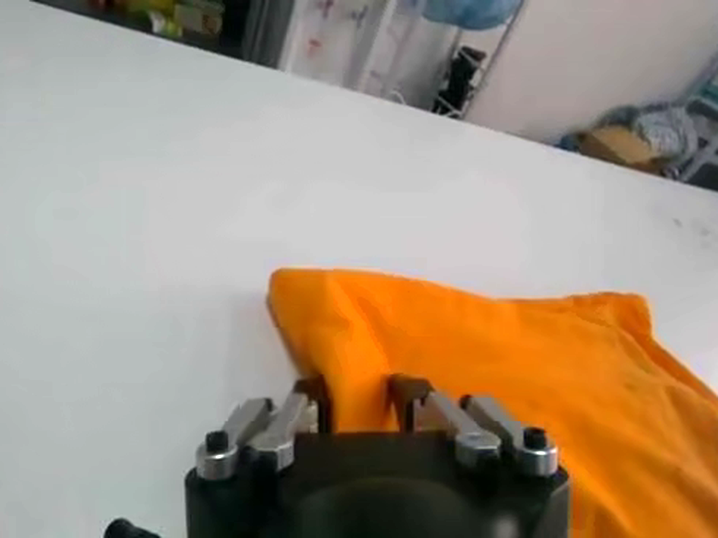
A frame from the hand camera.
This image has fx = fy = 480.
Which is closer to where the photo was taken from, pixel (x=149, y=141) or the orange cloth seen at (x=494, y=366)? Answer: the orange cloth seen at (x=494, y=366)
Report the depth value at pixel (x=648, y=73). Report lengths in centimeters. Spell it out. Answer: two hundred twenty-five centimetres
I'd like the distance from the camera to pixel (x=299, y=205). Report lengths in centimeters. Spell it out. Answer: thirty-five centimetres
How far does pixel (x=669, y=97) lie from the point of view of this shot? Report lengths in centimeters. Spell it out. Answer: two hundred thirty-eight centimetres
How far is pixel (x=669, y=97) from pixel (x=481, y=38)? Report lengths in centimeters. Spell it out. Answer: one hundred eleven centimetres
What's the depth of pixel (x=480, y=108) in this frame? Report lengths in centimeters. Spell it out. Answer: two hundred fourteen centimetres
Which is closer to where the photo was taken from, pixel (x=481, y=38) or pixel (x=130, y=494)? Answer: pixel (x=130, y=494)
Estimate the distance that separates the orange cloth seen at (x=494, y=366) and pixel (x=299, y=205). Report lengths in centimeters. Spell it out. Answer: seventeen centimetres
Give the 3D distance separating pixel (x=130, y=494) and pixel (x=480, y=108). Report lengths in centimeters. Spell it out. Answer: two hundred twenty centimetres
